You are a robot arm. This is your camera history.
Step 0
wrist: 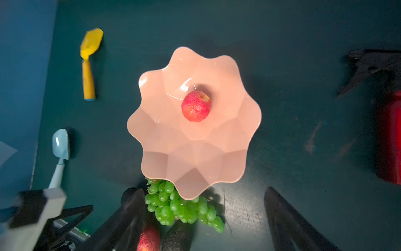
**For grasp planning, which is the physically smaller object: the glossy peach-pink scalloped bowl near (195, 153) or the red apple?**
The red apple

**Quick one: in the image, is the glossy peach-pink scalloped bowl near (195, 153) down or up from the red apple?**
Down

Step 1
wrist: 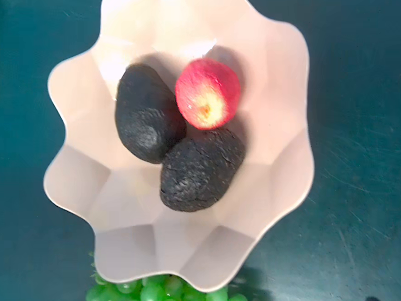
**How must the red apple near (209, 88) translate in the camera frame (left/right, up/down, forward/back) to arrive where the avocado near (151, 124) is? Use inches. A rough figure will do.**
Left by 2 inches; down by 1 inch; forward by 1 inch

